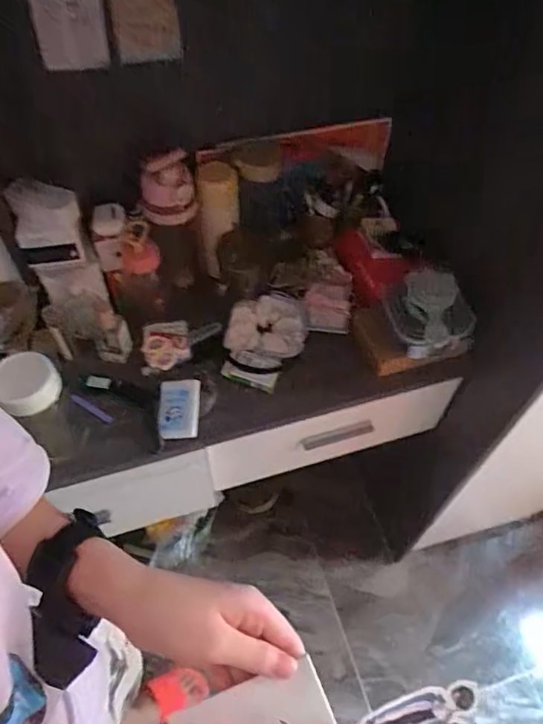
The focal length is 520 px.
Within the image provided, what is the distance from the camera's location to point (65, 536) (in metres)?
0.364

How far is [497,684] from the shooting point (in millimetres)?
1176

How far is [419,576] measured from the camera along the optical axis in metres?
1.319

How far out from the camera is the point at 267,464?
83.2cm

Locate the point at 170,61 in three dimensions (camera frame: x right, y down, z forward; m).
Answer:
(-0.127, -0.380, 0.652)

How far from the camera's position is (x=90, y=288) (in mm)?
732

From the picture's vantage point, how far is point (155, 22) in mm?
604

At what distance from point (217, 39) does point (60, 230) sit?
31.7cm

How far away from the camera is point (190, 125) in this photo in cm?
76.0

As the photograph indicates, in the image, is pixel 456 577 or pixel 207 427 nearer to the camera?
pixel 207 427

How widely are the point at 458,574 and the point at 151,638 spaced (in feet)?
3.944

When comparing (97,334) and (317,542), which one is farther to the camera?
(317,542)

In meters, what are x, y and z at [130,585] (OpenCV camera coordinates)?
(-0.092, 0.146, 0.338)

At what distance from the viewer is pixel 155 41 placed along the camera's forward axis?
2.058 ft

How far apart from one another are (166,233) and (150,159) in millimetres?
105

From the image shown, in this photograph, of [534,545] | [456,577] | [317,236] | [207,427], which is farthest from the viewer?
[534,545]

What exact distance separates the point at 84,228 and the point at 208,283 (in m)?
0.190

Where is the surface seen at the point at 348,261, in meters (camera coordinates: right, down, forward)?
(0.123, -0.161, 0.824)

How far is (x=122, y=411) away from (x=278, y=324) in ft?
0.857

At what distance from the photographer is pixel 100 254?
2.405 ft

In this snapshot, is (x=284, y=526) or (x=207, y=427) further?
(x=284, y=526)

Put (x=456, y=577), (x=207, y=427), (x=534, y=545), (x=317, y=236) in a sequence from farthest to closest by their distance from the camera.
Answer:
1. (x=534, y=545)
2. (x=456, y=577)
3. (x=317, y=236)
4. (x=207, y=427)

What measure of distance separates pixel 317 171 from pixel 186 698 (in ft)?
3.713
